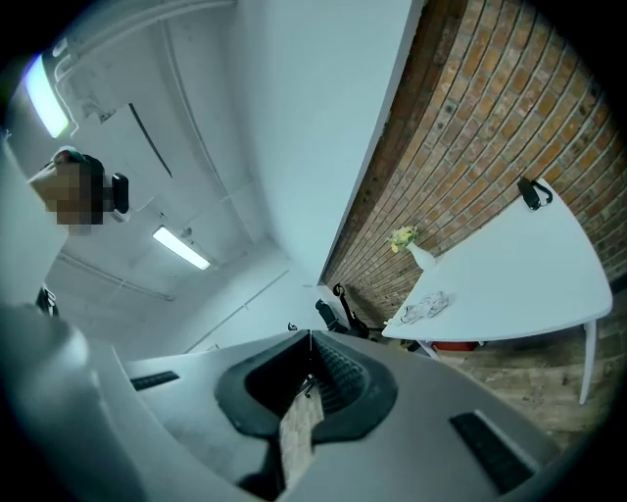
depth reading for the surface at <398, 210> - 0.83 m
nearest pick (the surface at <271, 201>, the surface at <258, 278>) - the surface at <271, 201>
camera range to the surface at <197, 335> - 2.37 m
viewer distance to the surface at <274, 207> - 2.06 m
